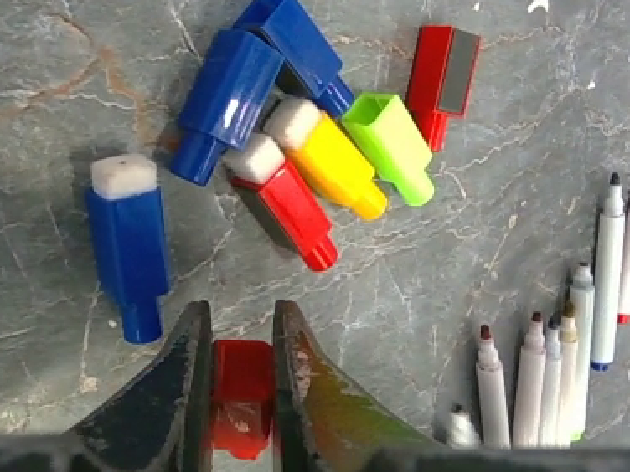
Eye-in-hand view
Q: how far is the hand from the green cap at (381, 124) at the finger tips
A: 5.9 centimetres
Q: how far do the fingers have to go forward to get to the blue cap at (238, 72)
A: 3.3 centimetres
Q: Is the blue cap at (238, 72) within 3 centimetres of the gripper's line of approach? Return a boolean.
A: False
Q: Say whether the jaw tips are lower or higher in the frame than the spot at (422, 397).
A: Higher
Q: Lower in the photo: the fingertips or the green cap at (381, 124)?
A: The fingertips
